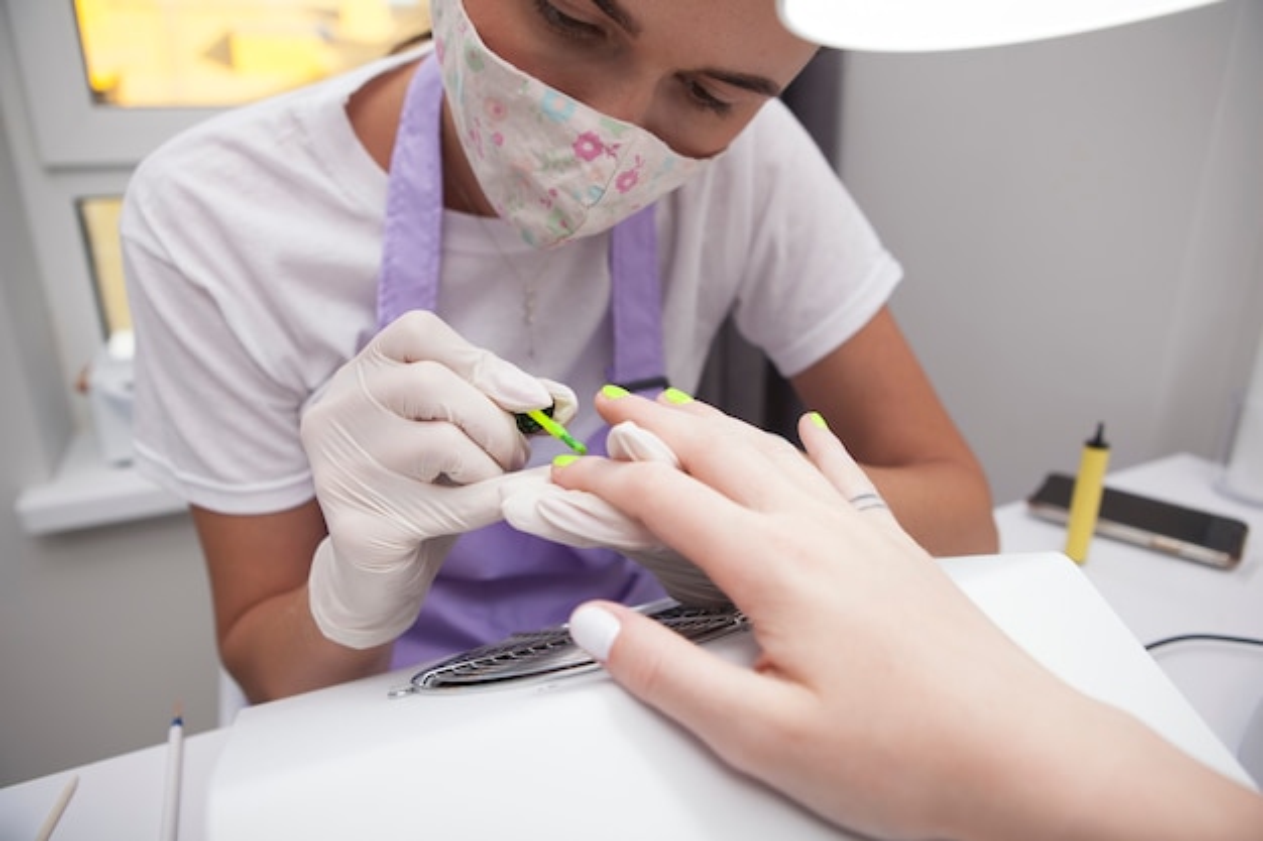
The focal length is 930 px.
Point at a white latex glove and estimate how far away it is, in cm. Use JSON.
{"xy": [408, 468], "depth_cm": 40.8}
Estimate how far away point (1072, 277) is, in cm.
78.2
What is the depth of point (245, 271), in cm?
51.9
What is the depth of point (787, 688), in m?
0.316
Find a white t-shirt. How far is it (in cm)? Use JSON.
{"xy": [315, 255], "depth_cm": 52.8}
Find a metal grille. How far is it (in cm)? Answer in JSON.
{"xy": [555, 652], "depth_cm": 38.2}
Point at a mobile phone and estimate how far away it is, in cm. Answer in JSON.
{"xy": [1151, 523], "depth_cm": 63.8}
